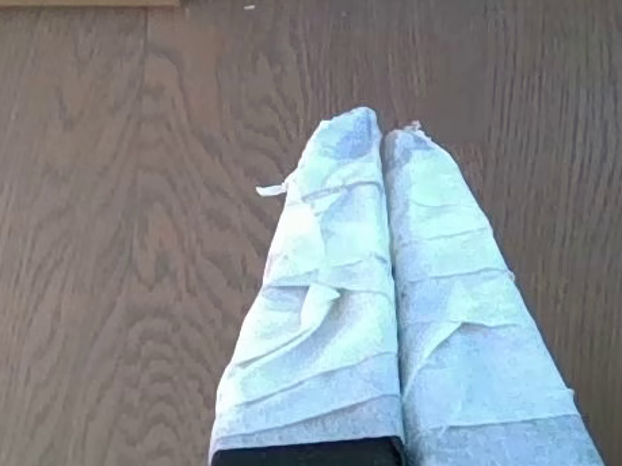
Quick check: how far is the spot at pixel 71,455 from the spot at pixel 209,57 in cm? Somewhere around 31.4 cm.
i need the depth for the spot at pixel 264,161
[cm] The depth is 67.6 cm.
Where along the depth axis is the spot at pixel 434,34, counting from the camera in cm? About 68.7 cm.
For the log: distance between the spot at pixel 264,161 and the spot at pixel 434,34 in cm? Just about 16.5 cm.
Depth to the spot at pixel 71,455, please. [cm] Depth: 64.9 cm.
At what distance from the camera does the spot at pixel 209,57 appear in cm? Maybe 68.2 cm.
